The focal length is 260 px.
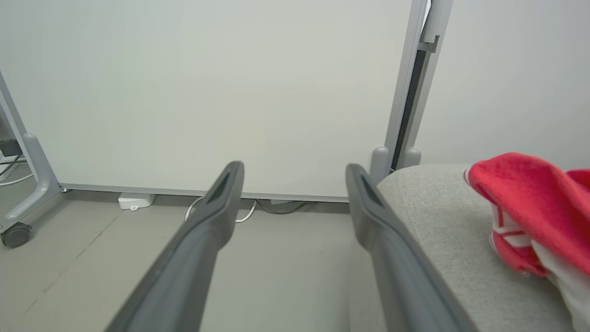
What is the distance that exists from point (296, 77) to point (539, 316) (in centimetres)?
53.6

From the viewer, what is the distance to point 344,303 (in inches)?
22.15

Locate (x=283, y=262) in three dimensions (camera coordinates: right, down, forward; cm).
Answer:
(-2.9, 23.9, 65.2)

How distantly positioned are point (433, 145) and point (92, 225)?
38.22 inches

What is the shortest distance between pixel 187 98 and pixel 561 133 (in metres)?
0.921

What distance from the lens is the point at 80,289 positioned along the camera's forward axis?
1.871 feet

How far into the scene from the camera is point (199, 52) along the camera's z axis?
1.844 ft

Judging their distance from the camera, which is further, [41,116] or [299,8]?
[41,116]

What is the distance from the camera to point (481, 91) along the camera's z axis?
570mm

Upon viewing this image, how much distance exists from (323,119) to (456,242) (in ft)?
1.426

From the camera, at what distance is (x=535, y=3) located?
47.0cm

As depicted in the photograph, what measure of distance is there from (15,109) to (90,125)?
21.7cm

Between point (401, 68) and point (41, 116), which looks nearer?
point (401, 68)

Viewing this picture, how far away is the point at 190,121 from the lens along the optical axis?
650 mm

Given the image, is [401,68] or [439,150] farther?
[439,150]

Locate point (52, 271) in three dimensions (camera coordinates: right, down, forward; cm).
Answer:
(-58.3, 25.3, 60.5)

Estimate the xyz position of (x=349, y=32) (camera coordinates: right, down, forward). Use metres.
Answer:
(0.112, -0.277, 0.526)

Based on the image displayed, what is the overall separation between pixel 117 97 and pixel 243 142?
32.4 cm

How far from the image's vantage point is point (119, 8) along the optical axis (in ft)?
1.714

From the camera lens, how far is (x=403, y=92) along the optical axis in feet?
1.928

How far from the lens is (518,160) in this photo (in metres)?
0.206
